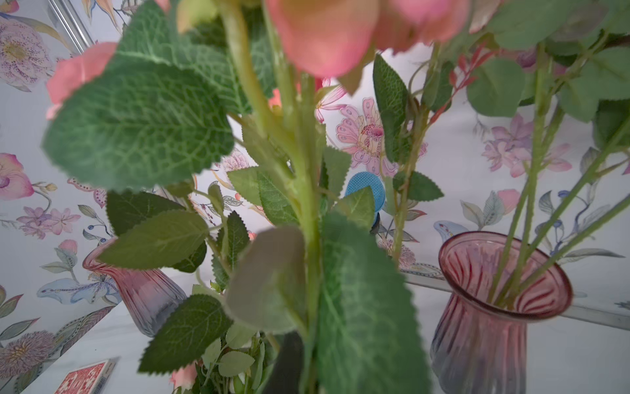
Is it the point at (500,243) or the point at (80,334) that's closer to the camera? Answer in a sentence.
When the point at (500,243) and the point at (80,334) are compared by distance to the camera, the closer is the point at (500,243).
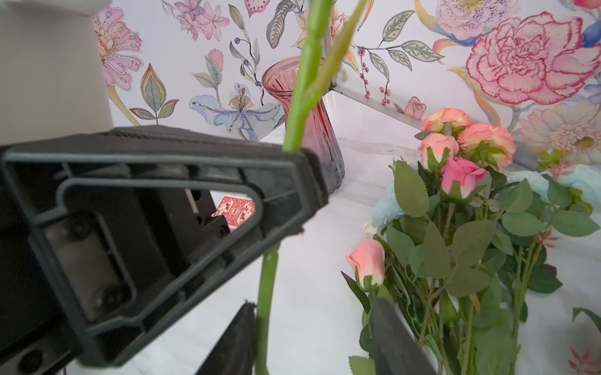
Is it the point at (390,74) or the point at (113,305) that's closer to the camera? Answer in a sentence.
When the point at (390,74) and the point at (113,305) are compared by distance to the camera, the closer is the point at (113,305).
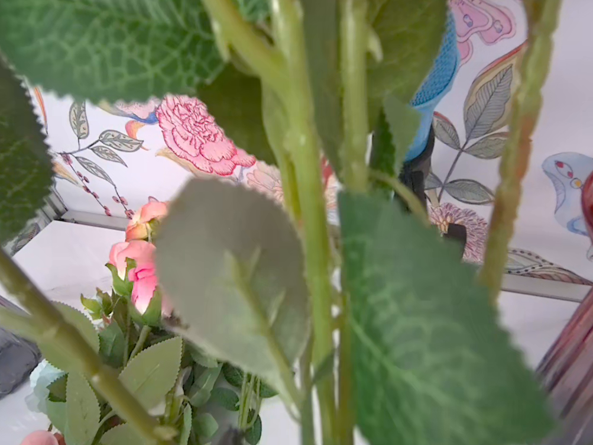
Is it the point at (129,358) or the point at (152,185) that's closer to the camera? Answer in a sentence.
When the point at (129,358) and the point at (152,185) are compared by distance to the camera, the closer is the point at (129,358).
